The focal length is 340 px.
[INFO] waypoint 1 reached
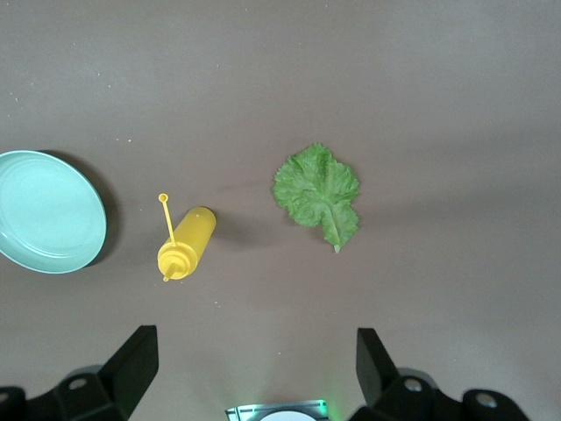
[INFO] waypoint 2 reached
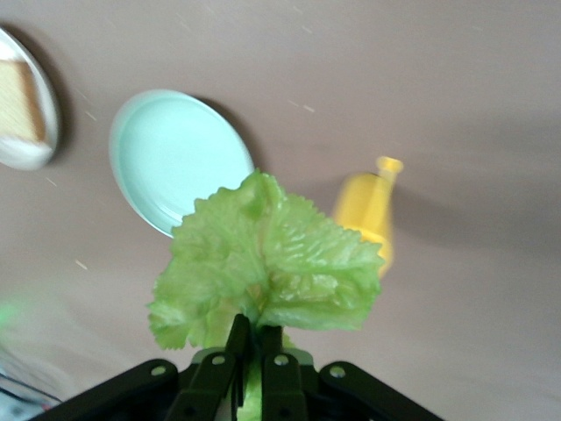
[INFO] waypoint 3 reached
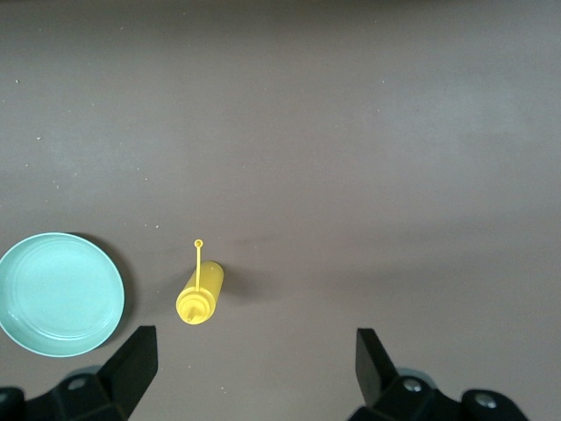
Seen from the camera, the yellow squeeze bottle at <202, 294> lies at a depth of 41.0 cm.
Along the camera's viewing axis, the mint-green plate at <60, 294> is 53.9 cm out.
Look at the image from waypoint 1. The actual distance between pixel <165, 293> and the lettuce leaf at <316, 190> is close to 31.5 cm.
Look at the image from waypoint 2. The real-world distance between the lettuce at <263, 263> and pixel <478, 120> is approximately 28.9 cm.
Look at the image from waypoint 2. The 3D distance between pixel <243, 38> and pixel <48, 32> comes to 26.6 cm.
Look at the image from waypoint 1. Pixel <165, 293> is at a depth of 58.1 cm.
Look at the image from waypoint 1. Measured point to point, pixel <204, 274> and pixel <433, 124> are 42.2 cm apart.
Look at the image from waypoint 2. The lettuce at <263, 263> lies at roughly 15.0 cm from the camera.
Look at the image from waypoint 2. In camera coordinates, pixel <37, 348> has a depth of 77.9 cm.
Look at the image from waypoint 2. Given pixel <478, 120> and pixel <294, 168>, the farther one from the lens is pixel <294, 168>.
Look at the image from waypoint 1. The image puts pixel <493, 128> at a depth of 47.7 cm.
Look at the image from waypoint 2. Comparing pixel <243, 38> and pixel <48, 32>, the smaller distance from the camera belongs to pixel <243, 38>.
